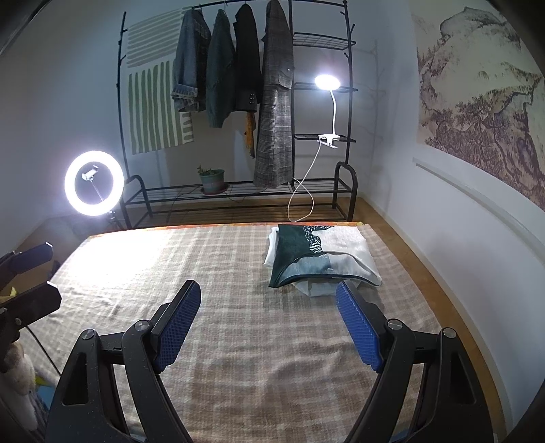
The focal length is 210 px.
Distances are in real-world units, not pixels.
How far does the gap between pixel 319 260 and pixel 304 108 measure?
1.263 m

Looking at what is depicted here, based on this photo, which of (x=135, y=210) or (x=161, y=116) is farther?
(x=135, y=210)

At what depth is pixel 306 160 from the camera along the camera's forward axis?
5.060ft

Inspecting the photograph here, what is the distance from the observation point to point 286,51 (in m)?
0.684

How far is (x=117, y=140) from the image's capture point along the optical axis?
3.997 feet

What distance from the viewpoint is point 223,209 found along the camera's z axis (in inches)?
58.12

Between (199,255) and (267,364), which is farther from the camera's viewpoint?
(199,255)

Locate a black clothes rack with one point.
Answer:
(292, 113)

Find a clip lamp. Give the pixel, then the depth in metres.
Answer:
(327, 83), 0.730 metres

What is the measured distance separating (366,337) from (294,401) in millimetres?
276

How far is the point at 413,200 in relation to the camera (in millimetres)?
1004

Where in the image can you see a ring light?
(93, 182)

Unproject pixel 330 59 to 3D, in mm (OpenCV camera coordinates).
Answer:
(466, -1233, 1120)

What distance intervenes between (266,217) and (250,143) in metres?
0.518

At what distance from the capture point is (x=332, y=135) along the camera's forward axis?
96.2 cm

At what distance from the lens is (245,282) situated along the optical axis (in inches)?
18.60

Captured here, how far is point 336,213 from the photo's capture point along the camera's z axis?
4.557 ft

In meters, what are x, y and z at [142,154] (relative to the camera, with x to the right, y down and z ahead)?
(-1.018, -0.600, 1.418)

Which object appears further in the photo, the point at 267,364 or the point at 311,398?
the point at 267,364

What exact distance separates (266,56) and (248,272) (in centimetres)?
87.5
